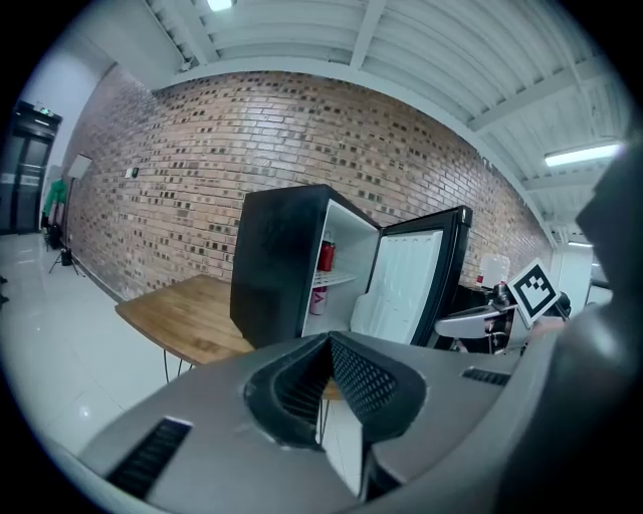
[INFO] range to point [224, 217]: 90.5 cm.
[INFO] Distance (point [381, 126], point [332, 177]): 60.3 cm.
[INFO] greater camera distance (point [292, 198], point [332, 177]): Point [332, 177].
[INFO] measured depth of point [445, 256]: 20.1 cm.
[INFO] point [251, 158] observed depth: 87.5 cm.
